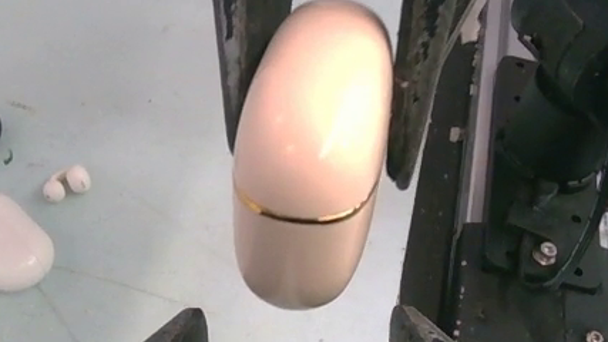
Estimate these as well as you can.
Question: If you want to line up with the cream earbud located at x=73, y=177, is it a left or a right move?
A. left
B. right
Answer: A. left

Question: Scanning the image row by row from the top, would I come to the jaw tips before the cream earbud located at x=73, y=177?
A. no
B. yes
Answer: A. no

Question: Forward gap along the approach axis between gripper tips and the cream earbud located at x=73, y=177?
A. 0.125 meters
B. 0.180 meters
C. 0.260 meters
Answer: B. 0.180 meters

